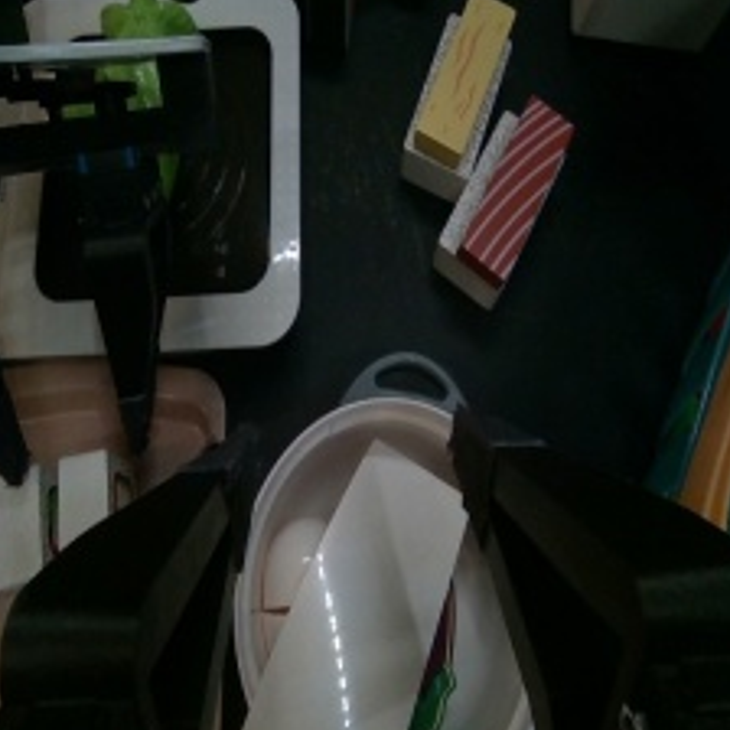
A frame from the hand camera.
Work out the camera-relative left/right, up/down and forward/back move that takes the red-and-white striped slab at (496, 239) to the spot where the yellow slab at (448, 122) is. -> 2.2 centimeters to the left, then 4.8 centimeters up, then 1.0 centimeters forward
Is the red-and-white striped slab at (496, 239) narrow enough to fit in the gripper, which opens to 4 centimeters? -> yep
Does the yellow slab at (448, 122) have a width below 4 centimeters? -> yep
